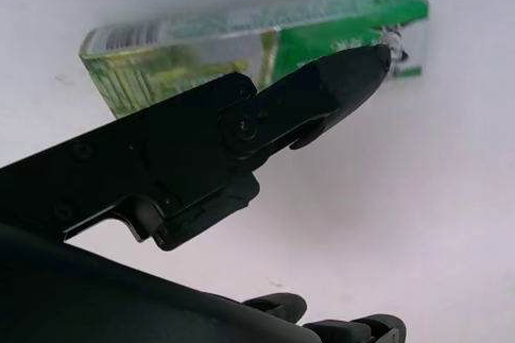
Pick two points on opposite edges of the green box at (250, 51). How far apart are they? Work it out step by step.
Real size: about 14.2 cm
Opposite edges: (91, 78), (426, 23)
Size in pixels = sqrt((426 - 91)^2 + (78 - 23)^2) = 339 px
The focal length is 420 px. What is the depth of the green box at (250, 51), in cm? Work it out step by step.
Distance from the camera = focal length * real size / size in pixels = 420 * 14.2 / 339 = 17.6 cm
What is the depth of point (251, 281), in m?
0.38
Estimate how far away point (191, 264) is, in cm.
35.2
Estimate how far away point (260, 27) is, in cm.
17.0
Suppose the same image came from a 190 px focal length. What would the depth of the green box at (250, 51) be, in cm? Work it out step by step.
Distance from the camera = focal length * real size / size in pixels = 190 * 14.2 / 339 = 8.0 cm
